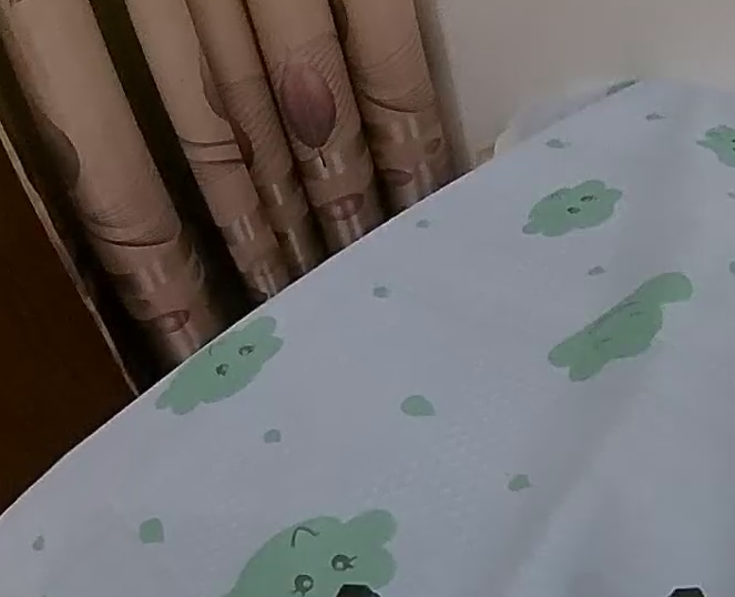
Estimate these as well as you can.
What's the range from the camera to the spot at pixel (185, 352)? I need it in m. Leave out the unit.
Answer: 0.659
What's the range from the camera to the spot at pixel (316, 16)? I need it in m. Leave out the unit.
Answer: 0.621
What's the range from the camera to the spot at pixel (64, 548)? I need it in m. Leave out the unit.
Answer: 0.247
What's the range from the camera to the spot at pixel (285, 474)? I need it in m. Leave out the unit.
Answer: 0.248
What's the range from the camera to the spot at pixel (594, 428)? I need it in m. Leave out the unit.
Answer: 0.229
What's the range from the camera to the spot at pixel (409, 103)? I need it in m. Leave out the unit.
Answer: 0.694
